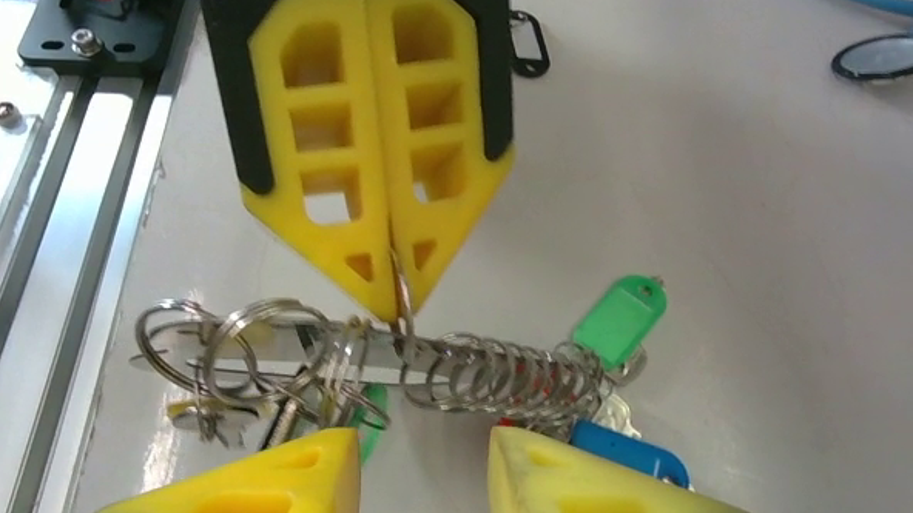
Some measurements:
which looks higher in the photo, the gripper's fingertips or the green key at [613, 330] In the photo, the green key at [613, 330] appears higher than the gripper's fingertips.
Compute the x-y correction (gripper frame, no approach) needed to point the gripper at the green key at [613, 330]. Go 75 mm right and 66 mm down.
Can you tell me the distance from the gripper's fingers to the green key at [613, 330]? Something like 164 mm.
